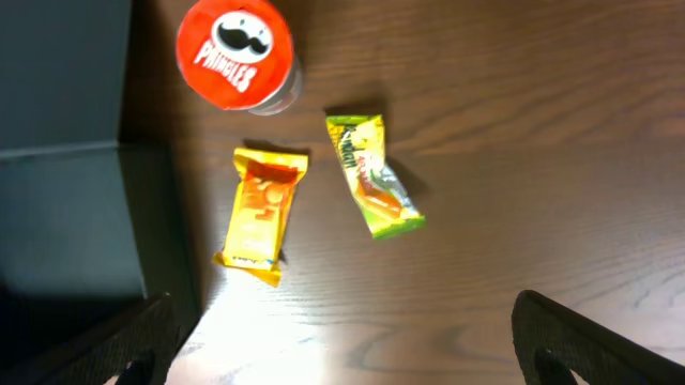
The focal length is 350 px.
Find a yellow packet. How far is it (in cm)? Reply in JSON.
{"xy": [272, 171], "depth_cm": 31.2}
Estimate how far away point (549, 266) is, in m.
0.352
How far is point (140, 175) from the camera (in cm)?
27.1
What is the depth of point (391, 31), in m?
0.311
